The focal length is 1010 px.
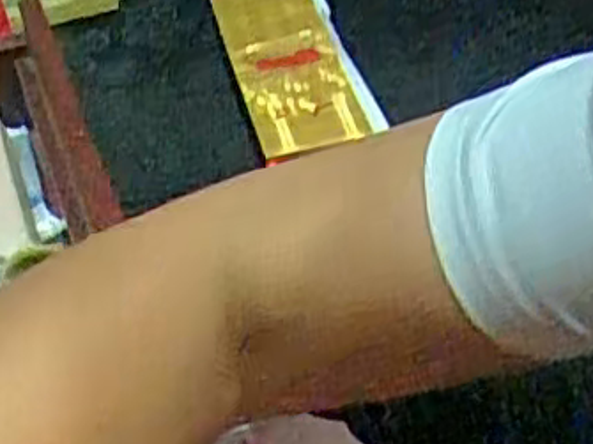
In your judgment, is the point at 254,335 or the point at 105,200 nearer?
the point at 254,335

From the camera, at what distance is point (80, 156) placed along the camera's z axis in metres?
1.093

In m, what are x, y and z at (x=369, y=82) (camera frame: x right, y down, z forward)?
(0.073, -0.141, 1.026)

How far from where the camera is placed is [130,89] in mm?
1074

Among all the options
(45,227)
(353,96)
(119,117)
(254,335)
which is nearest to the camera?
(254,335)

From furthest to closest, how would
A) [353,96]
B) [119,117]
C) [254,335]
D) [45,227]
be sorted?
[119,117] > [353,96] > [45,227] > [254,335]

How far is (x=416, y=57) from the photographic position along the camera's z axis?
1.062 m

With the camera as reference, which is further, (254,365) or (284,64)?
(284,64)

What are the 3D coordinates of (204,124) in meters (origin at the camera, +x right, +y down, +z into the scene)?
(-0.110, -0.116, 1.201)

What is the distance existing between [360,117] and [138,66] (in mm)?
255

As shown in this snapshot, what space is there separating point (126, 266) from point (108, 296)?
0.010m

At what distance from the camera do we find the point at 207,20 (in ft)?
3.891

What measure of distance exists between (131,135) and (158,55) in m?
0.093

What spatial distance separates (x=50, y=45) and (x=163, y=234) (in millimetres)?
651

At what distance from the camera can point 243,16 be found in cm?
106.9

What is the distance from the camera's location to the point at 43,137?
3.252 ft

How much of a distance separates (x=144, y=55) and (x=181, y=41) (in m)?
0.086

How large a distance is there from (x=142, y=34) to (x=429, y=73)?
12.29 inches

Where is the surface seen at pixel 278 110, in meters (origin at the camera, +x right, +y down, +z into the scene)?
(-0.017, -0.104, 0.946)

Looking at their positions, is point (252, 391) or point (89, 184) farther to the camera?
point (89, 184)

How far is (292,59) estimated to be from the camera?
1.000 meters

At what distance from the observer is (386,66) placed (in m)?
1.045

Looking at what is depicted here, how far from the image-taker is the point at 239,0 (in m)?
1.102
